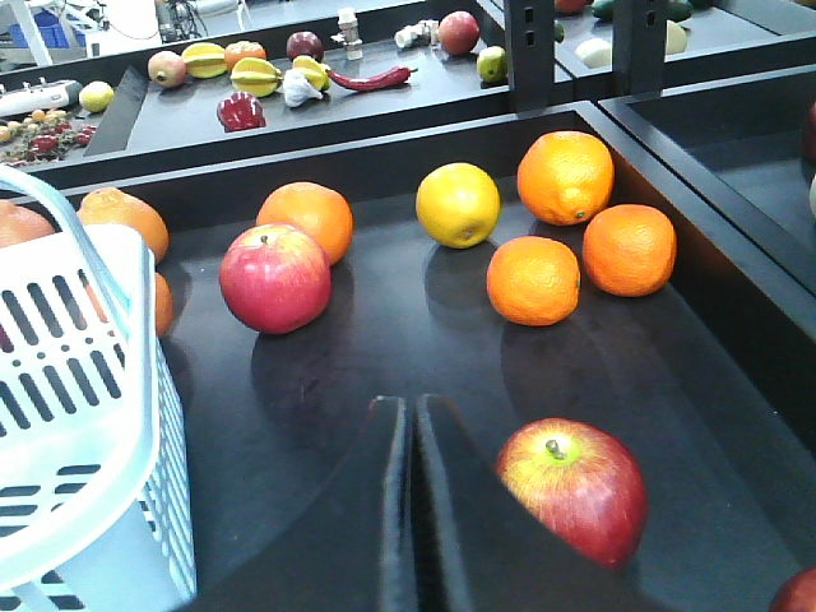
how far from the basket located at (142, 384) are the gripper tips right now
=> 0.207 meters.
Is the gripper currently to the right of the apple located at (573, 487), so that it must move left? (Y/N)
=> N.
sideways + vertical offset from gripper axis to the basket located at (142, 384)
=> 0.118 meters left; 0.074 meters down.
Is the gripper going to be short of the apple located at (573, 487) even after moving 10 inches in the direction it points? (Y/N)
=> N.
